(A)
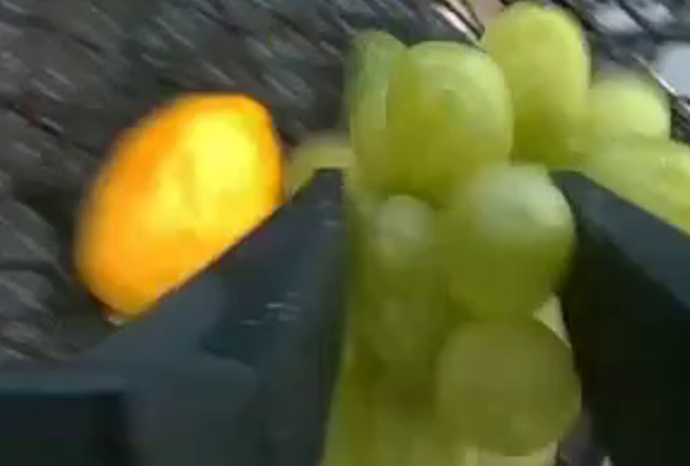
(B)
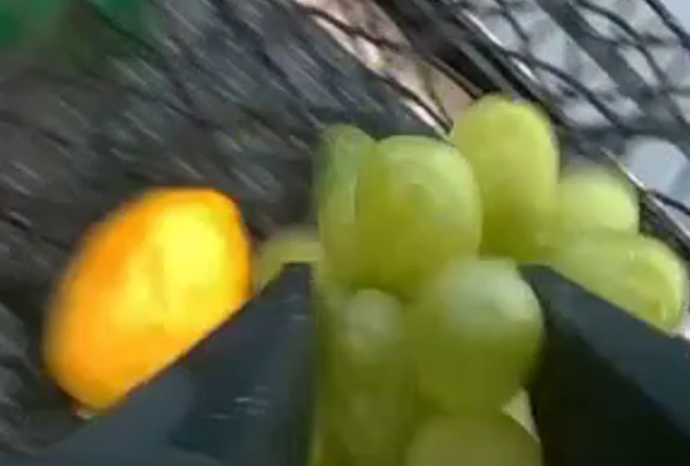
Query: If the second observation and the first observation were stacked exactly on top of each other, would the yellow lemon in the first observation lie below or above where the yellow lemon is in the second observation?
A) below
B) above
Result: B
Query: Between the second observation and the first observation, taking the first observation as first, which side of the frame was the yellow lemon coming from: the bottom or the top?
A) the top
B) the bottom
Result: A
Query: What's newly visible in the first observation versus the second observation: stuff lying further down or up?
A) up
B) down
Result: B
